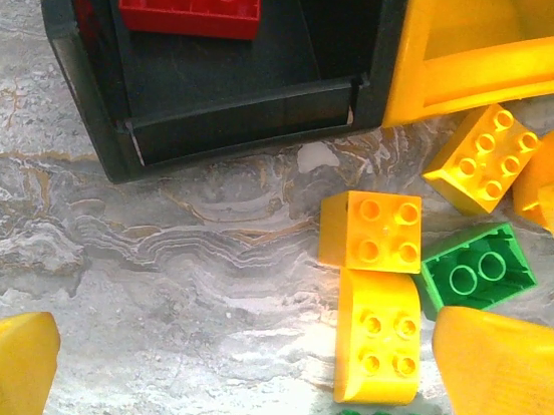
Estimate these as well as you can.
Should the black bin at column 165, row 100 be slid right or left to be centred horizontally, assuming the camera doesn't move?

right

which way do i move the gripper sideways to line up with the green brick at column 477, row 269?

right

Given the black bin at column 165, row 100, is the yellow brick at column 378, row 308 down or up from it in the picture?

down

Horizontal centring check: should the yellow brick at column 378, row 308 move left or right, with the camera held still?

left

